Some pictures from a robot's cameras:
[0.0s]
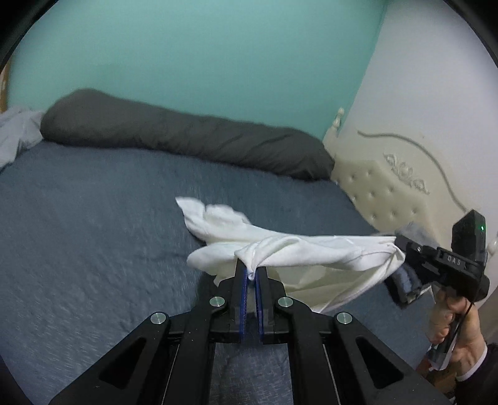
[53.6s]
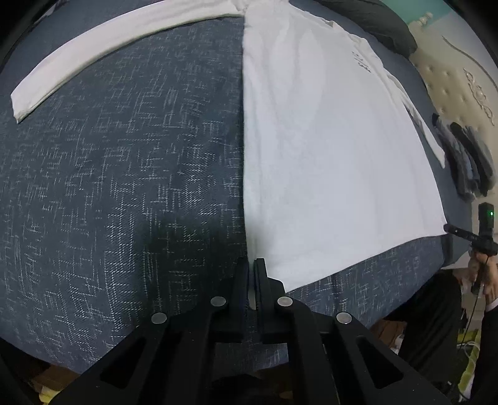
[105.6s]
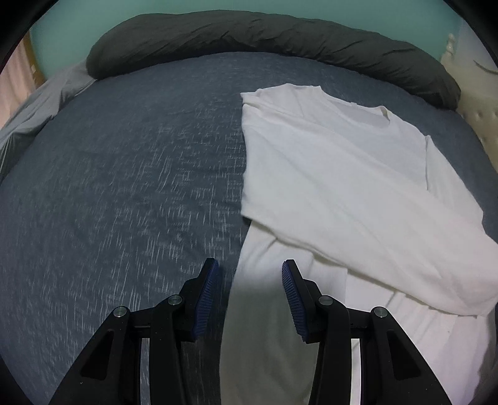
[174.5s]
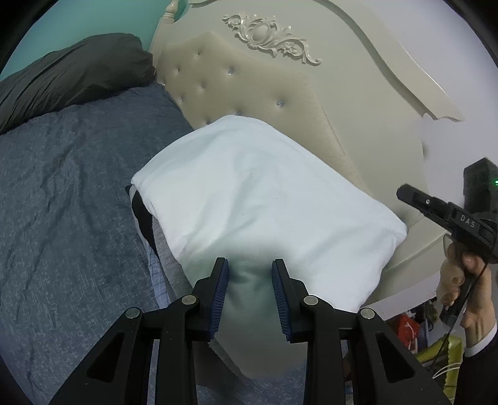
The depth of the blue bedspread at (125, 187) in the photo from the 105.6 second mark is 17 cm.
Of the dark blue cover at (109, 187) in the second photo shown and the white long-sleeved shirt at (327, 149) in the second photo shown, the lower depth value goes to the dark blue cover.
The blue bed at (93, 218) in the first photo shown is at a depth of 37 cm.
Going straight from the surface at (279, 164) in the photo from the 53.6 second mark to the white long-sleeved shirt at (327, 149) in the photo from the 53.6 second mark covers 6 cm.
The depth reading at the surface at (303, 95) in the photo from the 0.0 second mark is 109 cm.
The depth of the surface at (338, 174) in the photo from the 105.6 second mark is 17 cm.
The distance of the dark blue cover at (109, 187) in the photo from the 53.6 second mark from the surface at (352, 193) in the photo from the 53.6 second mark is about 21 cm.
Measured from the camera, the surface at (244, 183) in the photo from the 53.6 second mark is 13 cm away.
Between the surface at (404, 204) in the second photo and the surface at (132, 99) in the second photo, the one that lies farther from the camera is the surface at (404, 204) in the second photo.
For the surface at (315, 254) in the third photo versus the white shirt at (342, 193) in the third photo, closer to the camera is the surface at (315, 254) in the third photo.
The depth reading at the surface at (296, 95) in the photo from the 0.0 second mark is 108 cm.
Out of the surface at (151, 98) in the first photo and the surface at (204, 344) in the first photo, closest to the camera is the surface at (204, 344) in the first photo.
